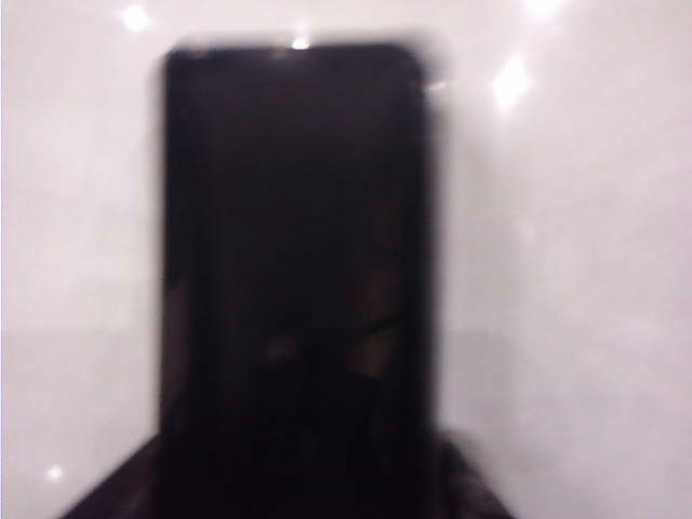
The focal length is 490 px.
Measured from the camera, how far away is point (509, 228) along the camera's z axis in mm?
111

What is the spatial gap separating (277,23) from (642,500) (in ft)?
0.459

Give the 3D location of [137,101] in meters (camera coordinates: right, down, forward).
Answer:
(-0.055, -0.040, 0.126)

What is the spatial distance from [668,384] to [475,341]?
43 millimetres

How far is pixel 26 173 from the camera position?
13.3cm

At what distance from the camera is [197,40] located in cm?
12.3

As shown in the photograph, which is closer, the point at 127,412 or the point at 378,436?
the point at 378,436

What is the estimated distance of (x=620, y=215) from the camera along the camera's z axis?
107 mm

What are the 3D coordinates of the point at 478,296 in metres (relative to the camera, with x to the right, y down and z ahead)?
(0.029, 0.009, 0.114)

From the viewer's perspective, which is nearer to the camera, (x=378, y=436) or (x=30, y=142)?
(x=378, y=436)

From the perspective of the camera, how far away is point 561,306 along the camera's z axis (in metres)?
0.111

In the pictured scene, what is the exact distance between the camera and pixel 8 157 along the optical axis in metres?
0.133

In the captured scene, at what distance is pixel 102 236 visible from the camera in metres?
0.130

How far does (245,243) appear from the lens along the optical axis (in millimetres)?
97

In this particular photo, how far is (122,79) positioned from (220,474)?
0.098 meters

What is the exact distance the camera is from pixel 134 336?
0.430 ft

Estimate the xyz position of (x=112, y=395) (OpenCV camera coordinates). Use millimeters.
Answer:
(-64, 37, 133)

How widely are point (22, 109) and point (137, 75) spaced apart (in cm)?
3.5

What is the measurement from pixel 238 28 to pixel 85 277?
7.6 cm

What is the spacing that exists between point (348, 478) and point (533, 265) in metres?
0.060
